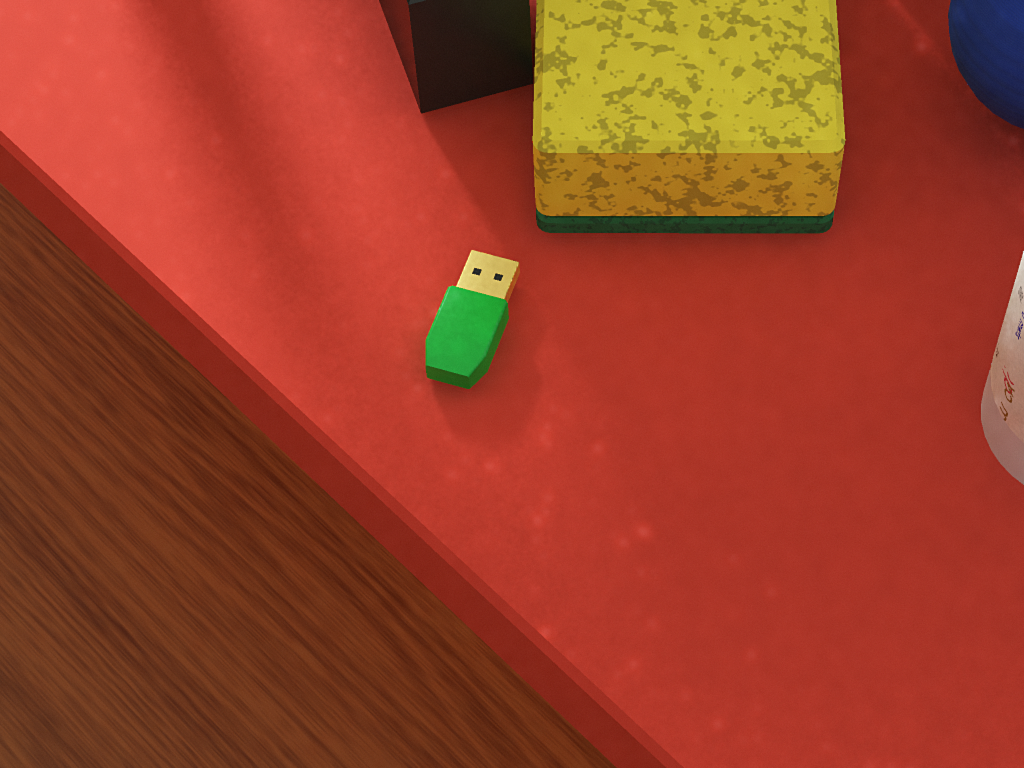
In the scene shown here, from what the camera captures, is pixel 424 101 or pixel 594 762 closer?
pixel 424 101

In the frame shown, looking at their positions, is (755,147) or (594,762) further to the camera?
(594,762)

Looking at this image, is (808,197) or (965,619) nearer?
(965,619)

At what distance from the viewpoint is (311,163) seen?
0.53 m

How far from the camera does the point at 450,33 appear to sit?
51.1 cm

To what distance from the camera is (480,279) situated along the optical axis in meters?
0.50

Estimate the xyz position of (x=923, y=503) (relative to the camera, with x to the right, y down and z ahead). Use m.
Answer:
(0.091, 0.026, 0.471)

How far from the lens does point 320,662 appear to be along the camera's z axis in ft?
3.76

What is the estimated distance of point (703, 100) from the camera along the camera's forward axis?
19.26 inches

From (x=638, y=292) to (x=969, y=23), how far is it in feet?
0.32

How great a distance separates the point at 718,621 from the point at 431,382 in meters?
0.09

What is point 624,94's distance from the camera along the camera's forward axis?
491 millimetres

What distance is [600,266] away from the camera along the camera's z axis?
50.8 cm

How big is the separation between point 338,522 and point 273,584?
0.167 ft

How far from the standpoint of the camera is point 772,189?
0.49 metres

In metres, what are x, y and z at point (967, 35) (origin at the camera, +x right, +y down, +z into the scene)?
(0.106, -0.081, 0.497)

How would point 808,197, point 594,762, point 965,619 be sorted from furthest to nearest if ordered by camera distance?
point 594,762 > point 808,197 > point 965,619

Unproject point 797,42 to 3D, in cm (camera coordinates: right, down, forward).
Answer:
(6.6, -7.9, 49.7)

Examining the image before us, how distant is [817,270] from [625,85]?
0.06 m

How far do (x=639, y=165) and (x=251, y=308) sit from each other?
9.8 cm

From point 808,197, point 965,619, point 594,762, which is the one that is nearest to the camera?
point 965,619

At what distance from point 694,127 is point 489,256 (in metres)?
0.06

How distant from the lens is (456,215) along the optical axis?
51.7 cm
